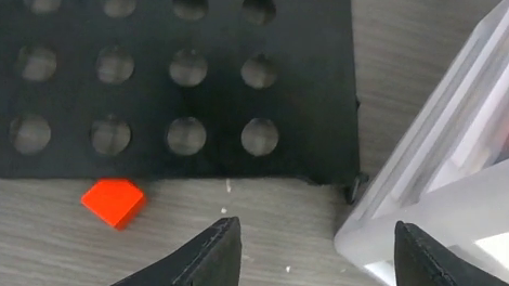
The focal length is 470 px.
Is the black perforated plate @ (95, 29) within 0.5 meters of the gripper's fingertips by straight-line distance? (yes/no) yes
what side of the orange block @ (115, 197) is the gripper on, horizontally speaking, in this image? right
In the image, should the orange block @ (115, 197) move up or down to reach the black perforated plate @ (95, 29)? up
Quick check: if the gripper pushes 0.2 meters straight ahead, do the fingertips go beyond the orange block @ (115, 197)? (yes/no) yes
